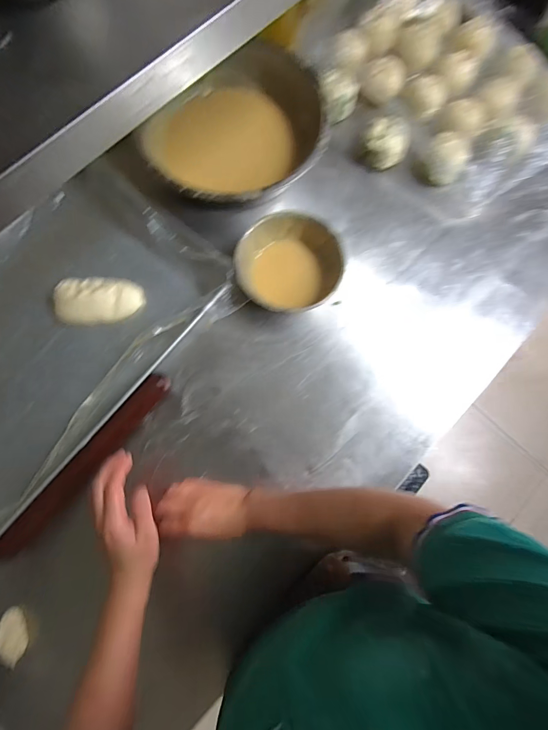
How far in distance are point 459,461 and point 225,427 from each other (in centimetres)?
129.1

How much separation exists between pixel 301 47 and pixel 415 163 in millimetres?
301

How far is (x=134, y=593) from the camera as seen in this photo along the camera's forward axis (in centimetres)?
38.7

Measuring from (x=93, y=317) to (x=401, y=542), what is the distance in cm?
53.7

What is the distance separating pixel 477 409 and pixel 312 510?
1.338 m

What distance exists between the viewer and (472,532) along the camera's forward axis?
10.17 inches

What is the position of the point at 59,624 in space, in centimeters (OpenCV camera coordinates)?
(-31.7, 38.4, 50.1)

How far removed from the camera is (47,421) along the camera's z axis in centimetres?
53.8

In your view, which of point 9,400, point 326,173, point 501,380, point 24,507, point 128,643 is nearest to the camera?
point 128,643

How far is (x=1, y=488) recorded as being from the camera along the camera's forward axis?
50.3 cm

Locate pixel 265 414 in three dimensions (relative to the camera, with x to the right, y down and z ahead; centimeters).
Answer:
(-1.4, 7.9, 54.2)

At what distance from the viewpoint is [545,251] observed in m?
0.621

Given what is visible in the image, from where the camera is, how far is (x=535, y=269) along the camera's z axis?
613 mm

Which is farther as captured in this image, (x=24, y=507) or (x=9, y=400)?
(x=9, y=400)

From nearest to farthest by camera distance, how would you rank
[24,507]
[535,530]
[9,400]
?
1. [24,507]
2. [9,400]
3. [535,530]

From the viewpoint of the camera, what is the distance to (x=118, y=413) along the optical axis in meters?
0.500

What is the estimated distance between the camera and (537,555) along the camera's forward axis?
0.726 ft

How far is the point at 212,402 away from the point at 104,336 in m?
0.213

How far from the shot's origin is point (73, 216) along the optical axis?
589mm

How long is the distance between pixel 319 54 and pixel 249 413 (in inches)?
26.78

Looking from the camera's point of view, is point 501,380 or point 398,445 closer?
point 398,445

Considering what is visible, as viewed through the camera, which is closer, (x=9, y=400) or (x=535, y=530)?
(x=9, y=400)

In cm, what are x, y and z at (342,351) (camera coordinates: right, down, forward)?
(11.4, -2.2, 55.8)
